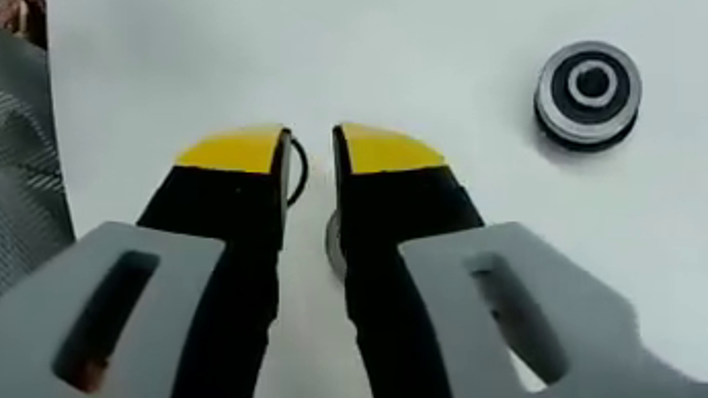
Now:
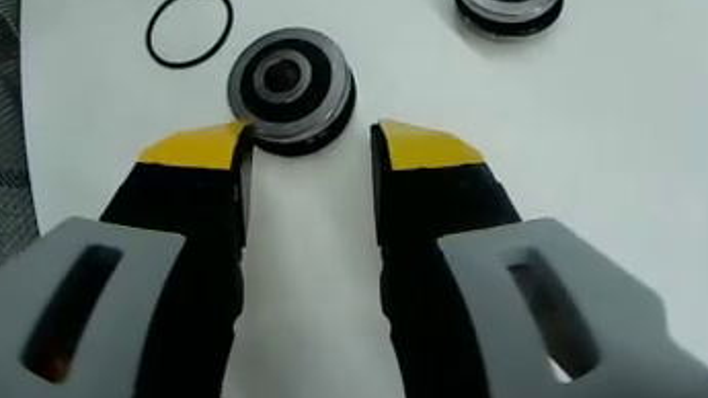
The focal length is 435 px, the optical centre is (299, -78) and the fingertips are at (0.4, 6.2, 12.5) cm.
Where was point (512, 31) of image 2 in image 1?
[593, 148]
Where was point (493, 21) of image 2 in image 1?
[576, 142]
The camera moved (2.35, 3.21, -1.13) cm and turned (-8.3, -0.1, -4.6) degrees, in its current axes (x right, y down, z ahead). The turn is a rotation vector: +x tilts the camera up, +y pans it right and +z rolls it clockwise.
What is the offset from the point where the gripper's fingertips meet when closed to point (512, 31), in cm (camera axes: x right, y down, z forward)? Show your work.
Same point in image 1: (593, 148)
Lens distortion: too large to triangulate
Depth by eye ≈ 13.2 cm
Right of the camera ≈ 7.2 cm
Down from the camera ≈ 3.7 cm
From the fingertips = (right, down, depth) - fingertips = (7.2, 3.7, 13.2) - (0.4, 6.2, 12.5) = (6.8, -2.5, 0.7) cm
Would closing now pinch that exact spot? no
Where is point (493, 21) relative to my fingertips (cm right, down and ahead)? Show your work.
Same point in image 1: (576, 142)
Lens distortion: too large to triangulate
Depth by eye ≈ 13.3 cm
Right of the camera ≈ 6.5 cm
Down from the camera ≈ 3.3 cm
From the fingertips = (right, down, depth) - fingertips = (6.5, 3.3, 13.3) - (0.4, 6.2, 12.5) = (6.1, -2.9, 0.8) cm
Would closing now pinch that exact spot? no
